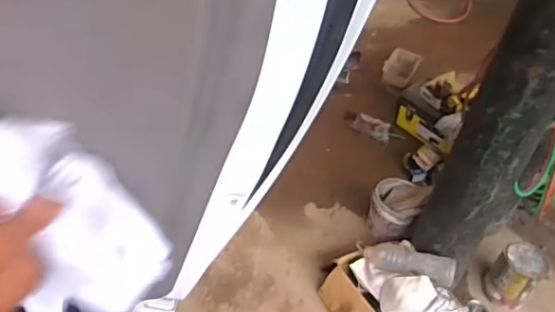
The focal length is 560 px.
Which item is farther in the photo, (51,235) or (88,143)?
(51,235)

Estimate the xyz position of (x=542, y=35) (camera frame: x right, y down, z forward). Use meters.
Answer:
(0.627, -0.286, 1.279)

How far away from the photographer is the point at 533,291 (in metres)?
1.953

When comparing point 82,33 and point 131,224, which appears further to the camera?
point 131,224

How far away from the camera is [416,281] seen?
180.9 cm

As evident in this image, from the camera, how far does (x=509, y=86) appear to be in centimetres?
141.8

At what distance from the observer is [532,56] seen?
4.409 feet

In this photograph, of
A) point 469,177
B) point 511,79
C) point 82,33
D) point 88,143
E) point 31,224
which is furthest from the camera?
point 469,177

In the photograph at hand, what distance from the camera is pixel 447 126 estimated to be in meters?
2.578

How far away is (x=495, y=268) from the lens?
2.034 meters

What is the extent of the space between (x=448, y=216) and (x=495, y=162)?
318 millimetres

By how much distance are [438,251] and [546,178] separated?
0.496m

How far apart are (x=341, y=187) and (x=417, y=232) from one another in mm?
597

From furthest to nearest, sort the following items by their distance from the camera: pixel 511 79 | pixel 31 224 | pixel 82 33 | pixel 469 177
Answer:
pixel 469 177 > pixel 511 79 > pixel 31 224 > pixel 82 33

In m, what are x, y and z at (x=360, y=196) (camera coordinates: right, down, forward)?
(0.399, 0.192, 2.638)

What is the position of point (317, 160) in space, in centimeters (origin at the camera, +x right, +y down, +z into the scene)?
(18.8, 1.9, 253.5)

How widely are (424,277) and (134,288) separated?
158.3 cm

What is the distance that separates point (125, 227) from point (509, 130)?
135.8cm

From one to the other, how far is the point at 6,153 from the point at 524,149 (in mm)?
1492

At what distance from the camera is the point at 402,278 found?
1.846 metres

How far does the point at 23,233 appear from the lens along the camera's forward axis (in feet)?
1.159

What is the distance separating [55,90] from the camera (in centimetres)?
28.7
